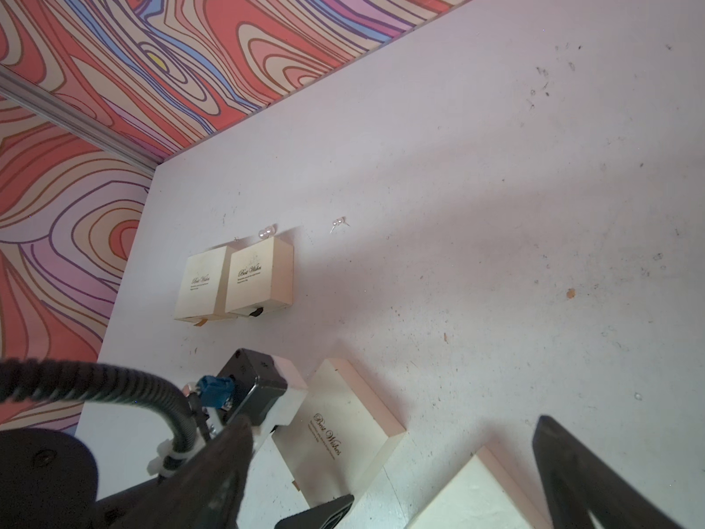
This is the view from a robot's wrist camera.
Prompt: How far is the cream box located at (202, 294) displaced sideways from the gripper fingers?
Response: Left: 26.6 cm.

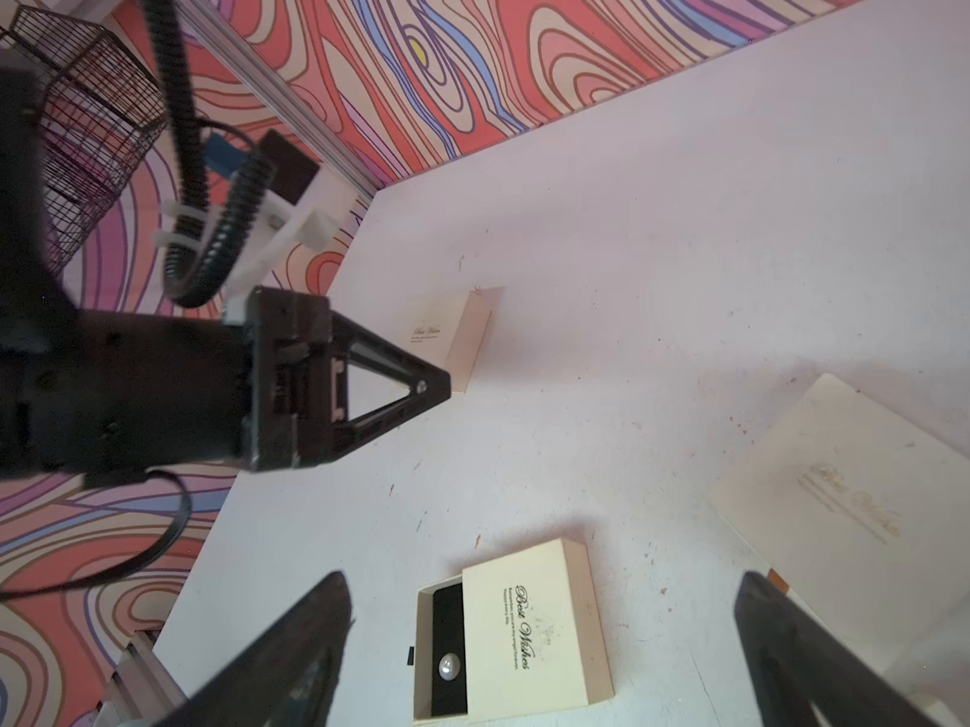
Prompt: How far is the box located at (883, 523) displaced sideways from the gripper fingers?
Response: Right: 15.2 cm.

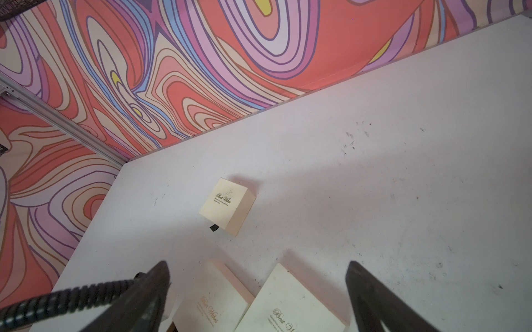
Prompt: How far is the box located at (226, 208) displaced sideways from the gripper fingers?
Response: Left: 5.9 cm.

